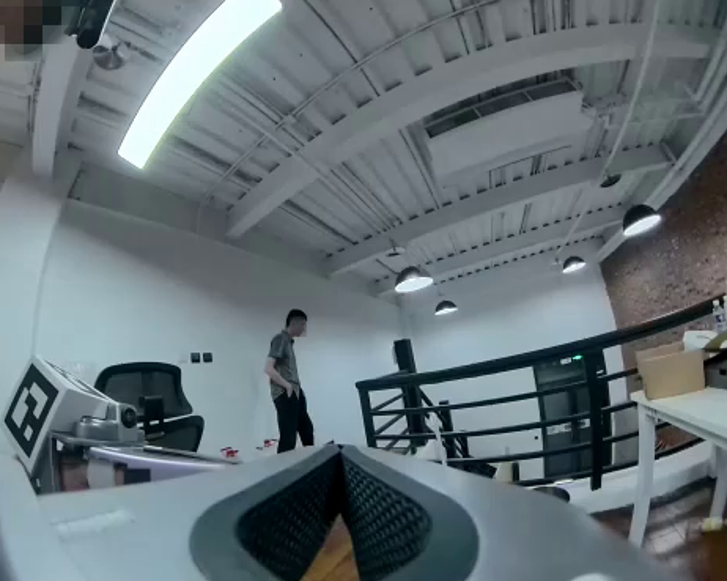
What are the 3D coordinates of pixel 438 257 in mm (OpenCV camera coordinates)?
(1608, -732, 5102)

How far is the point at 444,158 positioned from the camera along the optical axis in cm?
205.4

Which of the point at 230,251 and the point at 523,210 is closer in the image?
the point at 230,251

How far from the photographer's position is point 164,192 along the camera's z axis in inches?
75.90

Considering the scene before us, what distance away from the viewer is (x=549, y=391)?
108.7 cm

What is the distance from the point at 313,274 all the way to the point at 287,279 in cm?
64.2

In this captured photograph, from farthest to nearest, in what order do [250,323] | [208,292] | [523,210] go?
[523,210] > [250,323] > [208,292]

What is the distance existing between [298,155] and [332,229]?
5.538 ft

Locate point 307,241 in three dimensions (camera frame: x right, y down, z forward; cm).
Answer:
(-85.4, -76.8, 363.8)

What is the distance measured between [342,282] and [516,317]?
469.2 cm

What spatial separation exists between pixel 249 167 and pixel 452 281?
19.487ft

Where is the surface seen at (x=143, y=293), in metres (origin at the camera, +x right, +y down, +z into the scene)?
(-1.878, -0.042, 1.589)

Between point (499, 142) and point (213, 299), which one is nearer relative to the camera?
point (499, 142)

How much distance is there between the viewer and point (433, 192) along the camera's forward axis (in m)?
3.032

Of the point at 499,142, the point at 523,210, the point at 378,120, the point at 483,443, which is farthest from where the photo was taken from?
the point at 483,443

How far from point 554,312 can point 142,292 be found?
783.5 cm

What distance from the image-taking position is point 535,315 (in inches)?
218.09

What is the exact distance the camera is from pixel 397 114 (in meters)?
1.599

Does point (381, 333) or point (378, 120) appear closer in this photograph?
point (378, 120)

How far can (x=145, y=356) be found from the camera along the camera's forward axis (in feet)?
4.767

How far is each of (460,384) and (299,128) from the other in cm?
655.3

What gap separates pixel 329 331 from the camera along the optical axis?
3.753 metres

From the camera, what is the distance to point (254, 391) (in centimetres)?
227.0
